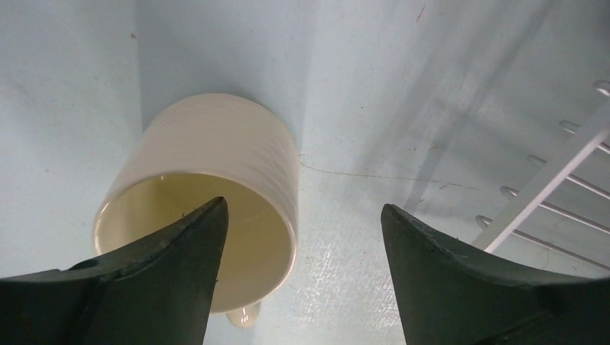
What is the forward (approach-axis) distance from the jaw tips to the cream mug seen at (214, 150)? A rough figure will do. The cream mug seen at (214, 150) is 1 centimetre ahead.
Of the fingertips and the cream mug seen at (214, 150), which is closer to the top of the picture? The cream mug seen at (214, 150) is nearer the top of the picture than the fingertips.
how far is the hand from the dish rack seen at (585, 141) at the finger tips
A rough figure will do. My estimate: 14 centimetres.
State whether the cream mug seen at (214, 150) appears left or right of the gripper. Should be left.
